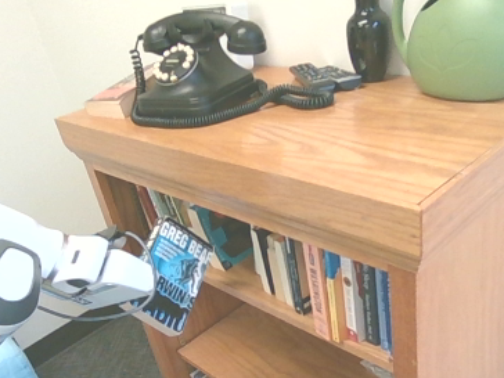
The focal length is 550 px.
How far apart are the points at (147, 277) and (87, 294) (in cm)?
12.7
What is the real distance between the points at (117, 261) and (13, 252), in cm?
13.0
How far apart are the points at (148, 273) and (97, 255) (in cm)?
7.3
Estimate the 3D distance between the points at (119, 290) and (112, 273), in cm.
4.7
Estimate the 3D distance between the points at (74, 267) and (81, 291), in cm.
6.1
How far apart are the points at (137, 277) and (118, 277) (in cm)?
2.7
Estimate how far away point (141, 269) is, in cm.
75.2
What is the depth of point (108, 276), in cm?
72.6
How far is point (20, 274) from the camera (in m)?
0.645
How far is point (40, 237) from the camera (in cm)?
72.1
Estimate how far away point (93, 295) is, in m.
0.817
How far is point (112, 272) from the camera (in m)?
0.729
